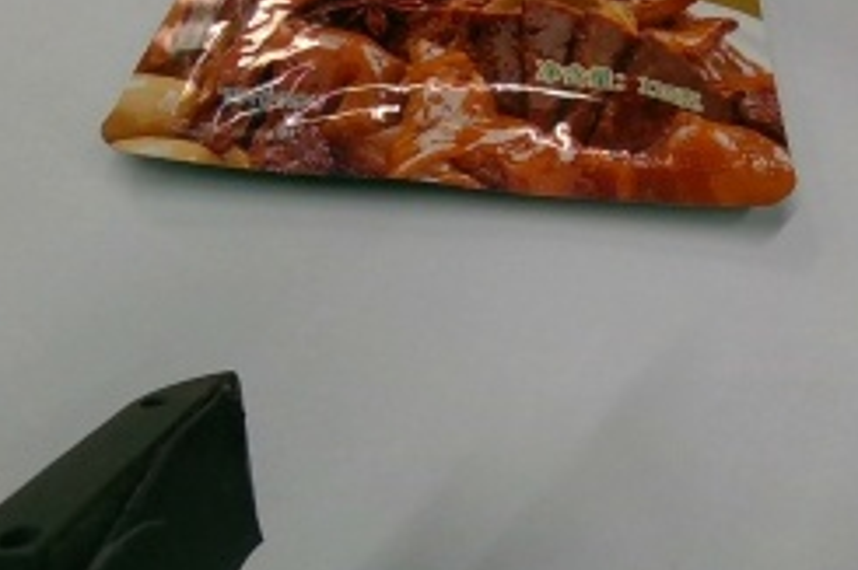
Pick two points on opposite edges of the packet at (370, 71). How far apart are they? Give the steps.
Actual span ~ 16.3 cm
Edge pixels: (134, 71), (768, 71)
Span in the image = 768 - 134 = 634 px
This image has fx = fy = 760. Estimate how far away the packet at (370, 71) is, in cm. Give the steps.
Distance = focal length * actual span / span in the image = 760 * 16.3 / 634 = 19.5 cm
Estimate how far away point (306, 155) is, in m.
0.179
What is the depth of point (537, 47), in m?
0.194
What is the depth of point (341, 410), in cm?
15.4
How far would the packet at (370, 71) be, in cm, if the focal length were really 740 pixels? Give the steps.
Distance = focal length * actual span / span in the image = 740 * 16.3 / 634 = 19.0 cm
